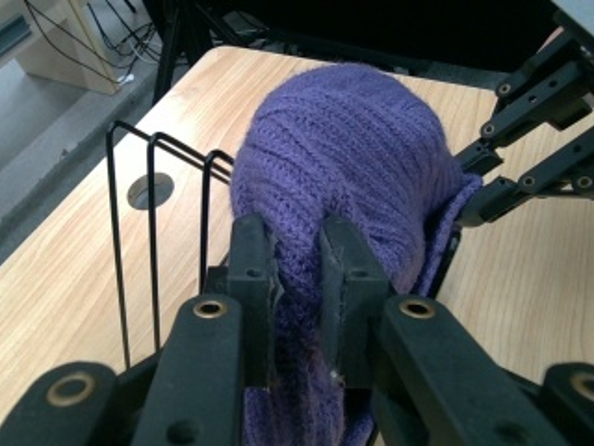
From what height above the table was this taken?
roughly 28.9 cm
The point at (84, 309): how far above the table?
roughly 0.0 cm
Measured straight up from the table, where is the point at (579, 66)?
roughly 15.5 cm
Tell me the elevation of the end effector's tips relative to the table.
roughly 19.3 cm
